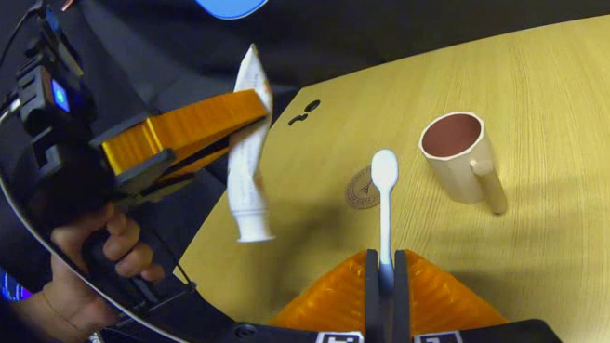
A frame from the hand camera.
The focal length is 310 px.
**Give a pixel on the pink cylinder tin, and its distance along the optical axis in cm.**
I can't tell, because I don't see any pink cylinder tin.

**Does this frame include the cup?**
Yes.

